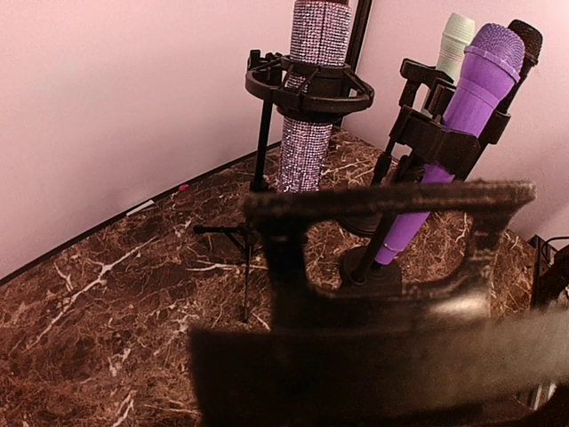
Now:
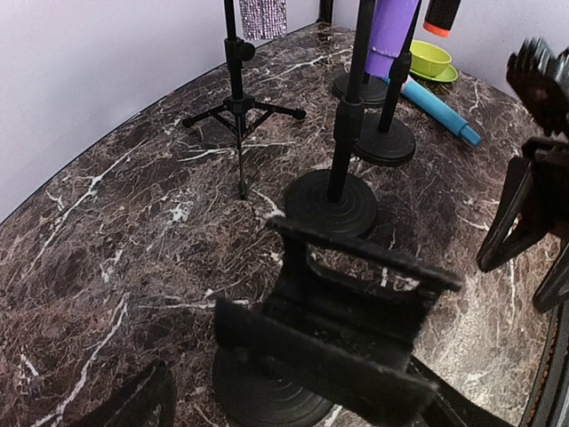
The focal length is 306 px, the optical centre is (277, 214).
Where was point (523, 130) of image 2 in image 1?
[502, 259]
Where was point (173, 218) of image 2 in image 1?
[180, 328]
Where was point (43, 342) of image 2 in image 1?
[47, 416]
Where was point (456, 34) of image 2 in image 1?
hidden
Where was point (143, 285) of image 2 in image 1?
[149, 386]
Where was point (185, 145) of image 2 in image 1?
[194, 253]
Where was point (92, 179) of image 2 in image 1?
[102, 266]
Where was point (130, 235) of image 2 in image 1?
[138, 336]
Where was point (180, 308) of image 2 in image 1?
[182, 412]
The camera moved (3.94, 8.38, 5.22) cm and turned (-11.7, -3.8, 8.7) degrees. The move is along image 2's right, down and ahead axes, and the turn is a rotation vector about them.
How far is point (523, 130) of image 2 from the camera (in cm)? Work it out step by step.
Match in image 1: (502, 259)
Lens distortion: too large to triangulate
Depth ≈ 47.0 cm
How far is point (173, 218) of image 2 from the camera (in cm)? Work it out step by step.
Match in image 1: (180, 328)
Lens distortion: too large to triangulate
Depth ≈ 35.4 cm
